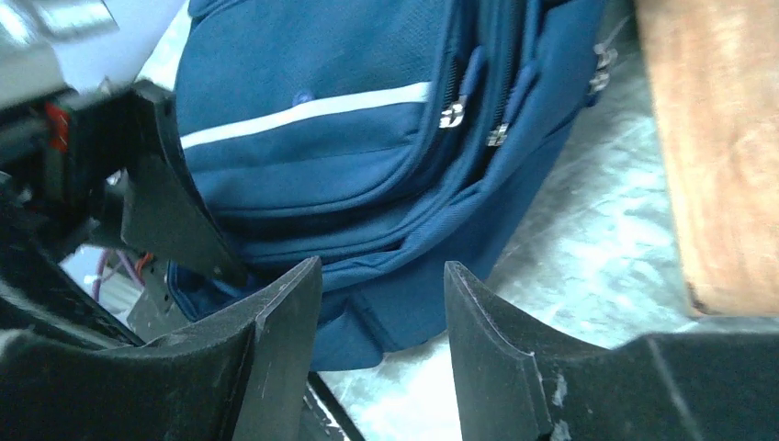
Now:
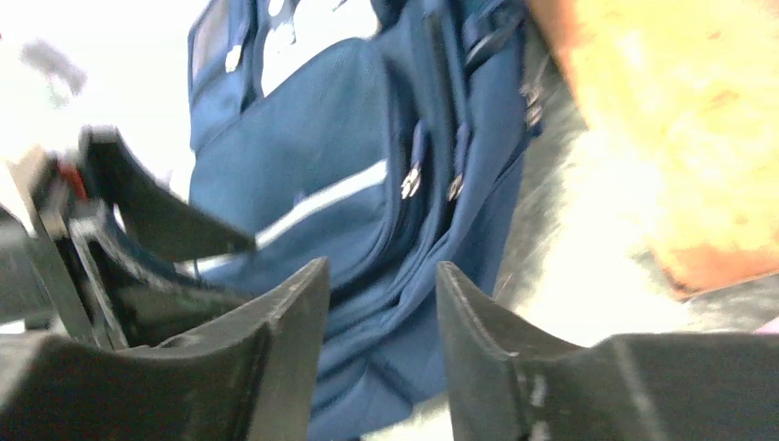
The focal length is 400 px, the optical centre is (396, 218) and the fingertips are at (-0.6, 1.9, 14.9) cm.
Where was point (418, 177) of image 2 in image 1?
[463, 110]
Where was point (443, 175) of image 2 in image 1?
[488, 116]
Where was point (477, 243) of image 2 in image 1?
[500, 203]
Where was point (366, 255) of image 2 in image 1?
[378, 184]
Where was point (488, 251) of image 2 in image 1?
[506, 216]
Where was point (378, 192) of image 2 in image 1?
[411, 116]
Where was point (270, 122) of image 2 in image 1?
[295, 2]
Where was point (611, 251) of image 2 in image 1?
[632, 249]
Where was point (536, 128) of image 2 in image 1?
[594, 96]
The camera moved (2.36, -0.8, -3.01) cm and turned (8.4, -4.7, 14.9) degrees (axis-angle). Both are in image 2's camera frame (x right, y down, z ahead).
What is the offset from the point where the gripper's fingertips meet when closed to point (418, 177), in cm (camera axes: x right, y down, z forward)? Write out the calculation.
In image 1: (463, 110)
Lens distortion: small
Without the rotation = (463, 110) rotated by (-8.4, 4.7, -14.9) degrees = (472, 152)
Shift in x = 472 - 418 = 54 px
Pixels from centre = 472 - 396 = 76 px
Depth = (focal length * move right - pixels from centre * move ahead) / shift = (400 * 2.36 - 76 * (-3.01)) / 54 = (944 - (-228.76)) / 54 = 1172.76 / 54 = 21.7 cm
Right of the camera = (x - centre x) * depth / focal length = (418 - 396) * 21.7 / 400 = 1.2 cm
Down from the camera = (y - centre y) * depth / focal length = (177 - 218) * 21.7 / 400 = -2.2 cm
Offset = (right, down, depth) - fingertips = (1.2, -2.2, 21.7) - (-0.6, 1.9, 14.9) = (1.8, -4.1, 6.8) cm
If I closed now, would that point be between the fingertips? no
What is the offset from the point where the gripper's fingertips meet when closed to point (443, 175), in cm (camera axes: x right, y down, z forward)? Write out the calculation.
In image 1: (488, 116)
Lens distortion: small
Without the rotation = (488, 116) rotated by (-8.4, 4.7, -14.9) degrees = (498, 151)
Shift in x = 498 - 443 = 55 px
Pixels from centre = 498 - 396 = 102 px
Depth = (focal length * move right - pixels from centre * move ahead) / shift = (400 * 2.36 - 102 * (-3.01)) / 55 = (944 - (-307.02)) / 55 = 1251.02 / 55 = 22.7 cm
Right of the camera = (x - centre x) * depth / focal length = (443 - 396) * 22.7 / 400 = 2.7 cm
Down from the camera = (y - centre y) * depth / focal length = (175 - 218) * 22.7 / 400 = -2.4 cm
Offset = (right, down, depth) - fingertips = (2.7, -2.4, 22.7) - (-0.6, 1.9, 14.9) = (3.3, -4.3, 7.8) cm
If I closed now, would that point be between the fingertips? no
